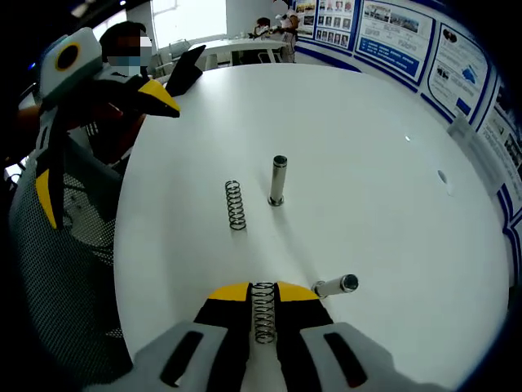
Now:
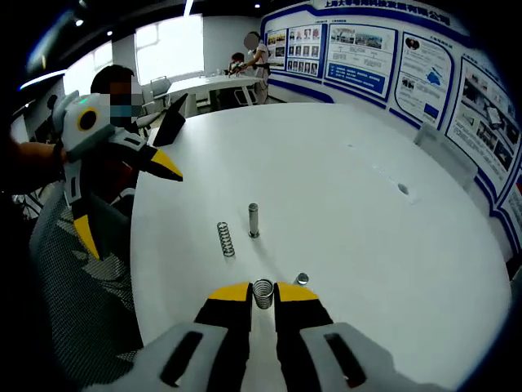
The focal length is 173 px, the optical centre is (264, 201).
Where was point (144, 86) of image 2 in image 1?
[162, 49]
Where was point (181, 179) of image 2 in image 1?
[177, 114]
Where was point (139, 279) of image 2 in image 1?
[121, 252]
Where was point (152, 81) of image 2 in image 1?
[170, 44]
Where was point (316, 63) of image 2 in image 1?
[347, 35]
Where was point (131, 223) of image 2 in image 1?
[123, 181]
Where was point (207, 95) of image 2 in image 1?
[229, 56]
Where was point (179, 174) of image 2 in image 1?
[174, 107]
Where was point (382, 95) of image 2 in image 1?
[415, 78]
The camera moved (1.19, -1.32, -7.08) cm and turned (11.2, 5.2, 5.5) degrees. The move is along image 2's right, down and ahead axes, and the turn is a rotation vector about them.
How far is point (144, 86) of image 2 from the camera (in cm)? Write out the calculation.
Same point in image 1: (162, 49)
Lens distortion: too large to triangulate
Depth ≈ 261.5 cm
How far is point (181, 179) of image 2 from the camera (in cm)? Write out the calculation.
Same point in image 1: (177, 114)
Lens distortion: too large to triangulate
Depth ≈ 19.1 cm
